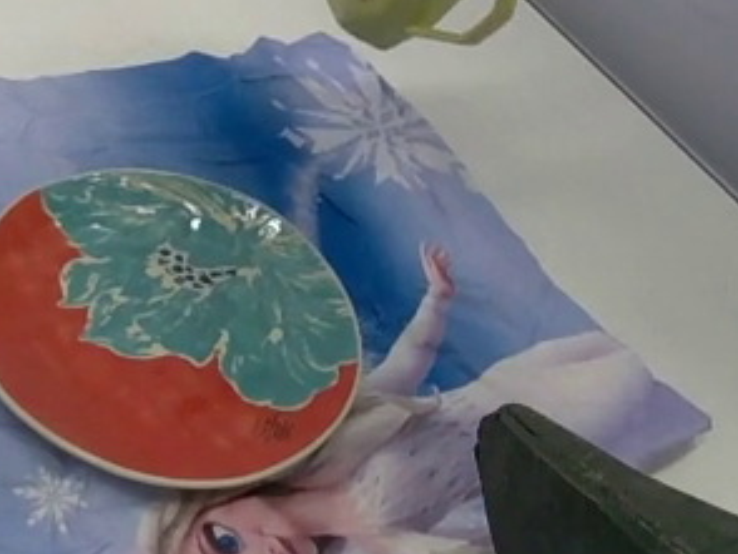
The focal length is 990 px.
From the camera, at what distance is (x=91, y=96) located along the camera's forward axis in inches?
25.11

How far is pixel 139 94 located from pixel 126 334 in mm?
214

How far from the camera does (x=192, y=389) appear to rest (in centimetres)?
50.2

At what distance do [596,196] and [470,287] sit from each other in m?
0.186

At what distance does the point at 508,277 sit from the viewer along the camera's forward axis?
661 mm

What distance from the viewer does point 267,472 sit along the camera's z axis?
468mm

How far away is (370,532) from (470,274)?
0.215 m

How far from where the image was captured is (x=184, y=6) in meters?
0.758

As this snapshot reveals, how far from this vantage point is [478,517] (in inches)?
20.15

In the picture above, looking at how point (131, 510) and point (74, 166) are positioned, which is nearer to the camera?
point (131, 510)

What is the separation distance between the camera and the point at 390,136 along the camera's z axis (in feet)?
2.343

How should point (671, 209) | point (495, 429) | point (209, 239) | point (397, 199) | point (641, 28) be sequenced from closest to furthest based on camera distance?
point (495, 429) < point (209, 239) < point (397, 199) < point (671, 209) < point (641, 28)

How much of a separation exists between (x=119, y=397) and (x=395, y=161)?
29.3 centimetres

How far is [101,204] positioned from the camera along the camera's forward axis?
0.559 metres

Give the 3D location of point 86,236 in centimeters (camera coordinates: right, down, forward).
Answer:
(-16.0, -2.3, 54.2)

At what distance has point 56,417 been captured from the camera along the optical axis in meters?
0.450

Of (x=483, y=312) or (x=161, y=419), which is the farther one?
(x=483, y=312)

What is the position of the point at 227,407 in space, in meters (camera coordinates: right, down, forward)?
(-0.074, 0.068, 0.502)

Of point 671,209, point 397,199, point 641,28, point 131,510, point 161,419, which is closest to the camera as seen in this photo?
point 131,510

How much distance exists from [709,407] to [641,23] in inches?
17.11

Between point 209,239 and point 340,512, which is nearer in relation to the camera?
point 340,512

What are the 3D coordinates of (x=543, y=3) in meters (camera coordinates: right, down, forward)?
(0.172, -0.274, 1.023)

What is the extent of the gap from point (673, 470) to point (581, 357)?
8.6 cm
